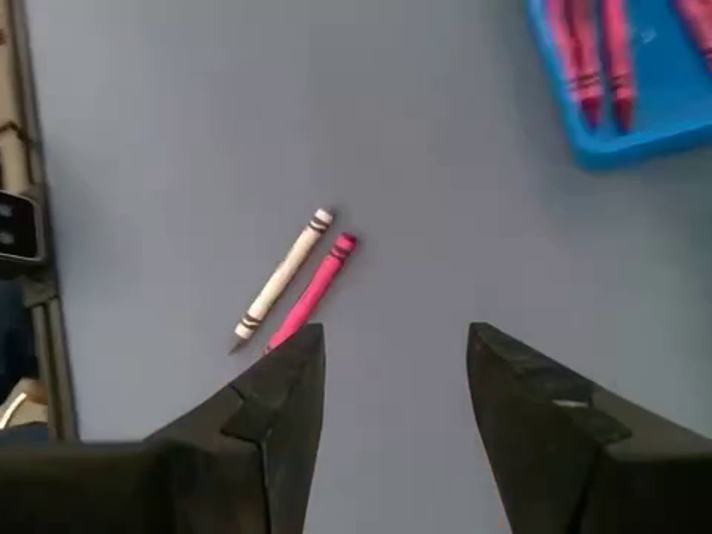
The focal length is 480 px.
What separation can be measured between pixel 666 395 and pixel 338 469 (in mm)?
144

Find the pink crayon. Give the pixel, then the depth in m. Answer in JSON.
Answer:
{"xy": [312, 291], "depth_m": 0.240}

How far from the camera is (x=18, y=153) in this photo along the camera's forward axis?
0.321 meters

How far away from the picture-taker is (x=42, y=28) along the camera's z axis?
34.3 cm

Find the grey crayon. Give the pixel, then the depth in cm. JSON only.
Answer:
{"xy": [282, 278], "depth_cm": 24.3}

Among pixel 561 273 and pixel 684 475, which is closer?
pixel 684 475

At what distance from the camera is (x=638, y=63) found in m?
0.217

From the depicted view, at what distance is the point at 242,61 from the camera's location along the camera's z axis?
0.284 meters

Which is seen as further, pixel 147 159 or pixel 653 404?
pixel 147 159

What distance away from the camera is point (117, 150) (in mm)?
302

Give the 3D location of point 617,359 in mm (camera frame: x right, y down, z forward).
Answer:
(109, 39, 201)

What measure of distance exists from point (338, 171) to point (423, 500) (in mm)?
164

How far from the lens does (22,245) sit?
0.276 meters

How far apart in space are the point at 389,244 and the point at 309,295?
4.7cm

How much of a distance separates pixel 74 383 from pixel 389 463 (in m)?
0.191

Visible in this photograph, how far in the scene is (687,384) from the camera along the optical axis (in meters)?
0.192

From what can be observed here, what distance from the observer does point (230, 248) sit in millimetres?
265

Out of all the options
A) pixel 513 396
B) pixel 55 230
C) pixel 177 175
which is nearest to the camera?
pixel 513 396

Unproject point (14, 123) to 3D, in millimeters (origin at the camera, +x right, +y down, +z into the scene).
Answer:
(-237, -99, 329)
